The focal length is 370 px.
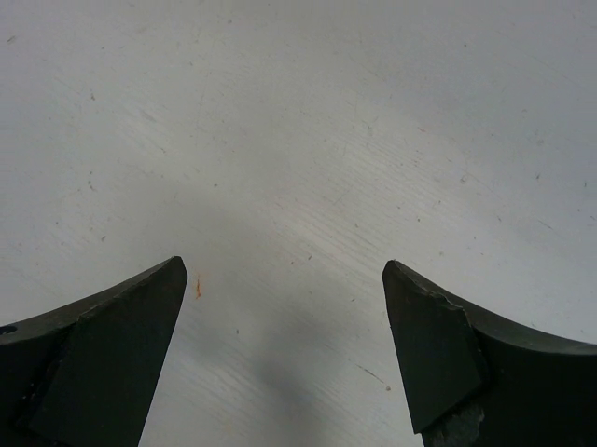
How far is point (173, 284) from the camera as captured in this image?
0.140m

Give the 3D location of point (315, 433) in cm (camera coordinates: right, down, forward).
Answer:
(0.9, 11.2, 19.8)

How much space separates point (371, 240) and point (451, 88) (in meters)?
0.113

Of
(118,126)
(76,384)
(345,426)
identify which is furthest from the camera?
(118,126)

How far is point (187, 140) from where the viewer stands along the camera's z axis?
0.223 meters

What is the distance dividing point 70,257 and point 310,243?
14.0cm

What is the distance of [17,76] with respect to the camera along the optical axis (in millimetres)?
227

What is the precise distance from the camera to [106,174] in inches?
8.60

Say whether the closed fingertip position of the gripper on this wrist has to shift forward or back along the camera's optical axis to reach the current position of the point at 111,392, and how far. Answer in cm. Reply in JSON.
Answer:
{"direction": "back", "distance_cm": 5.5}

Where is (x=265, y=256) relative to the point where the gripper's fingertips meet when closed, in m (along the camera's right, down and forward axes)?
(-0.013, -0.001, 0.064)

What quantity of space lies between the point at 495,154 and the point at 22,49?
1.004 ft

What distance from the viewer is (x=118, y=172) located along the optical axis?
219mm

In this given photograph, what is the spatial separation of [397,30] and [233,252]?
0.180 meters

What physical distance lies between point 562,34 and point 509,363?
27.3 cm

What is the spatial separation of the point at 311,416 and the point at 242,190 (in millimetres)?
134

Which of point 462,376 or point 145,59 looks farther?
point 145,59

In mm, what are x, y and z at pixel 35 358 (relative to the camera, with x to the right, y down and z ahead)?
(-49, 24, 67)

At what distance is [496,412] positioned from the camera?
0.222ft

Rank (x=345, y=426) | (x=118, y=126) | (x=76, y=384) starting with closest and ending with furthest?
(x=76, y=384)
(x=345, y=426)
(x=118, y=126)

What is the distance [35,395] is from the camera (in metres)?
0.067

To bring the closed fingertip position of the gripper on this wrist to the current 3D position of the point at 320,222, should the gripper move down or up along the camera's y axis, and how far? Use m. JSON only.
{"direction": "up", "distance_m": 0.021}

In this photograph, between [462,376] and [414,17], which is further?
[414,17]

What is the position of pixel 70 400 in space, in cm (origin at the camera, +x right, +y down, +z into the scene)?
(-4.9, 3.7, 7.7)

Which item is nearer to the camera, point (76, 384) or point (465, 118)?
point (76, 384)

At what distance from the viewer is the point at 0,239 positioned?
211 mm

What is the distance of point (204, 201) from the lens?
0.713 ft

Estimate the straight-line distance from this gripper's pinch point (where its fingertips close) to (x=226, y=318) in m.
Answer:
0.075
